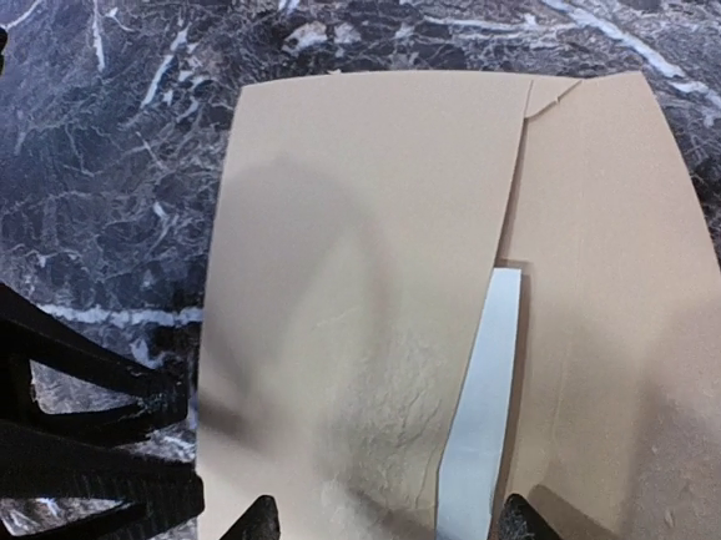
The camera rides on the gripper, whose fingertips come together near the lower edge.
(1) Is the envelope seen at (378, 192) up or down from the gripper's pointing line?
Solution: Up
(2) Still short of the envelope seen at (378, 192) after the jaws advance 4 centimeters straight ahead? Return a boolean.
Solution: True
